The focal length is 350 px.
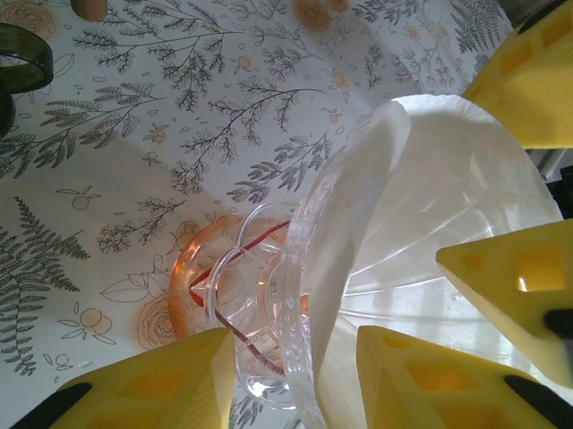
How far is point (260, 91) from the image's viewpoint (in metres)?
0.28

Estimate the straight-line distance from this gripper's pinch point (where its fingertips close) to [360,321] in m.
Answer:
0.07

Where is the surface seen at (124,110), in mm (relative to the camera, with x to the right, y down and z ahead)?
(-108, -68, 226)

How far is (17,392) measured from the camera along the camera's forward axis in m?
0.18

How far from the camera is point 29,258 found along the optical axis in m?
0.19

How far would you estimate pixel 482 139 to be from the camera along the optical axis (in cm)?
11.0

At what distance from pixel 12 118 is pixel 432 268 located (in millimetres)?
232

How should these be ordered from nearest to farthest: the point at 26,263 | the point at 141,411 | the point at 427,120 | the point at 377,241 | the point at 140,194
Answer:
the point at 141,411, the point at 427,120, the point at 377,241, the point at 26,263, the point at 140,194

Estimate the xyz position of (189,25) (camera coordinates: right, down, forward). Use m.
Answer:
(-0.075, -0.142, 0.259)

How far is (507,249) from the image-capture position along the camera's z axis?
0.08m

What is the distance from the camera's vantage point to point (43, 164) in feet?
0.65

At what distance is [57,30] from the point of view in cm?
21.5

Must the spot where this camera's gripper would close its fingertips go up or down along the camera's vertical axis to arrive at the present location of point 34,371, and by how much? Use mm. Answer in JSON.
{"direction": "down", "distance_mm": 48}

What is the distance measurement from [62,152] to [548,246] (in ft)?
0.77

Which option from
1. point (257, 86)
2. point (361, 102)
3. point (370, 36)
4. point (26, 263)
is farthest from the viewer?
point (370, 36)

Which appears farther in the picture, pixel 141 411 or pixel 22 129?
pixel 22 129

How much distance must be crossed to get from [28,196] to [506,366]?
230mm

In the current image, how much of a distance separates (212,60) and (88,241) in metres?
0.16

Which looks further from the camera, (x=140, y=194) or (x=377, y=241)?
(x=140, y=194)

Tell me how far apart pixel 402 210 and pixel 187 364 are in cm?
9.4

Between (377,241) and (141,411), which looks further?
(377,241)

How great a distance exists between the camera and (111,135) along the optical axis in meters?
0.22

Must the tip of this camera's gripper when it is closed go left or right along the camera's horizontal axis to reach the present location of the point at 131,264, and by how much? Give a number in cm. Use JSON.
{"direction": "left", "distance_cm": 9.8}

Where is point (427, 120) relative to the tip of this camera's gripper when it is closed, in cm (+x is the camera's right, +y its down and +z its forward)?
(3.7, -6.1, 0.5)

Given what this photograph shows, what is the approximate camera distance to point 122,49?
232 mm

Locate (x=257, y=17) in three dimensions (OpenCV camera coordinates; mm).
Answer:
(-27, -166, 290)

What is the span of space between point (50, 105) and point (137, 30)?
0.08 metres
